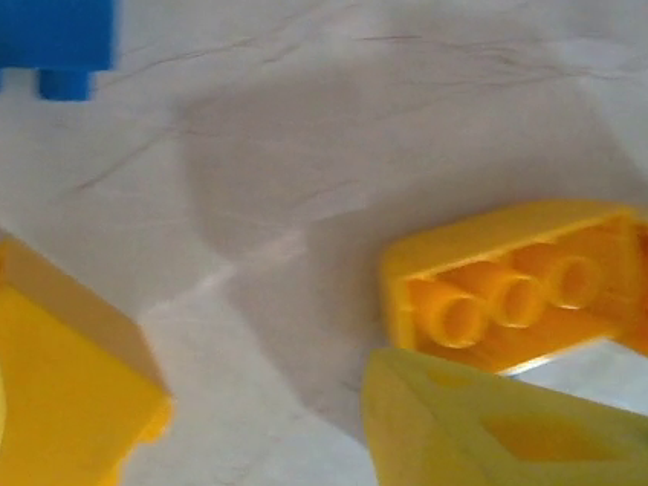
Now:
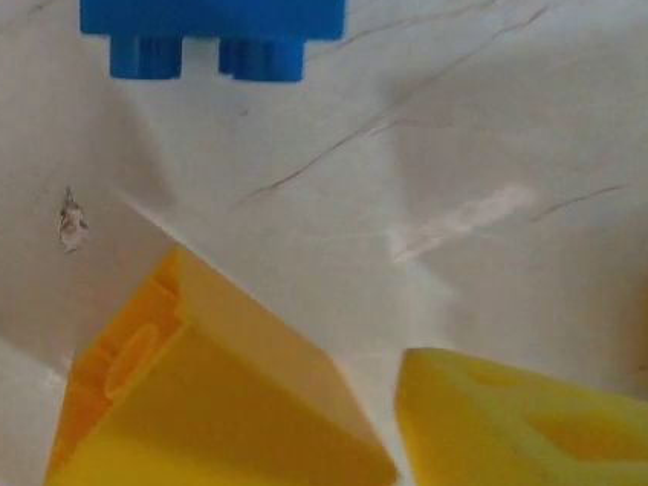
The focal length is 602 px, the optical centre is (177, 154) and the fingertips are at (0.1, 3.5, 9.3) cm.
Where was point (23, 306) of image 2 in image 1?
out of view
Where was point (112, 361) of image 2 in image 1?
out of view
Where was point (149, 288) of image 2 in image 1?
out of view
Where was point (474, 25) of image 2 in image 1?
[241, 58]
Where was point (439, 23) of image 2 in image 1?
[214, 56]
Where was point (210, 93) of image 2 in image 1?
[28, 110]
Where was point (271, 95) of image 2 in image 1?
[80, 111]
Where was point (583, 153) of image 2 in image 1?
[325, 156]
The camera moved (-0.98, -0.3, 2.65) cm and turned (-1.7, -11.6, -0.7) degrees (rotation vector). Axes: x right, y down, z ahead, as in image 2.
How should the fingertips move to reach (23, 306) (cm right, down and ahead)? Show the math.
In image 1: out of view, so can't triangulate
Estimated depth ≈ 10.8 cm
Right of the camera = (x − centre x) × depth ÷ focal length = (23 − 177) × 10.8 ÷ 602 = -2.8 cm
Down from the camera = (y − centre y) × depth ÷ focal length = (306 − 154) × 10.8 ÷ 602 = 2.7 cm
From the fingertips = (right, down, depth) − fingertips = (-2.8, 2.7, 10.8) − (0.1, 3.5, 9.3) = (-2.9, -0.8, 1.5) cm
Between the fingers? no
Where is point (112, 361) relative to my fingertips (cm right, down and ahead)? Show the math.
In image 1: out of view, so can't triangulate
Estimated depth ≈ 9.8 cm
Right of the camera = (x − centre x) × depth ÷ focal length = (112 − 177) × 9.8 ÷ 602 = -1.1 cm
Down from the camera = (y − centre y) × depth ÷ focal length = (361 − 154) × 9.8 ÷ 602 = 3.4 cm
From the fingertips = (right, down, depth) − fingertips = (-1.1, 3.4, 9.8) − (0.1, 3.5, 9.3) = (-1.2, -0.1, 0.5) cm
Between the fingers? maybe
